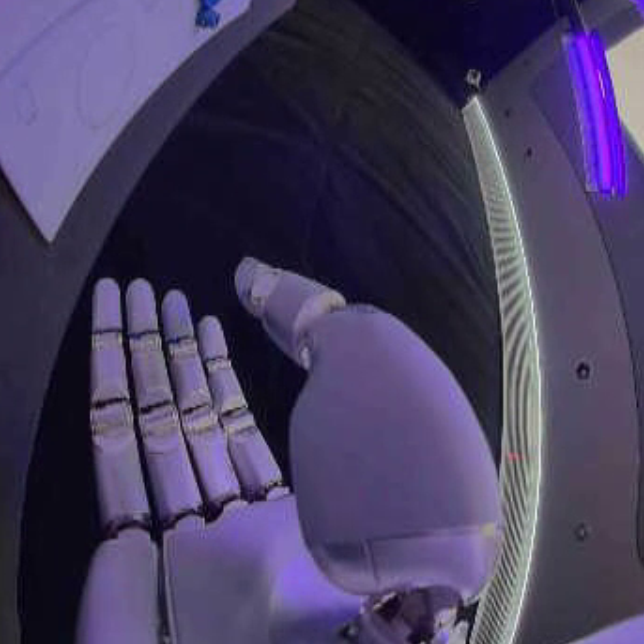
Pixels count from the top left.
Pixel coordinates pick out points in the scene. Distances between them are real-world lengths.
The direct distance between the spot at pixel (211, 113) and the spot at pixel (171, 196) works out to 13 cm.
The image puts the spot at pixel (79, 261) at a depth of 16 cm.
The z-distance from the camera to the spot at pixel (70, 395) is 15 cm.
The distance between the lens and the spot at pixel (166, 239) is 23 cm.
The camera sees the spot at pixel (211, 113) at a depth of 29 cm.
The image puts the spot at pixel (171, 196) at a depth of 24 cm.
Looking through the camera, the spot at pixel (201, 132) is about 28 cm away.
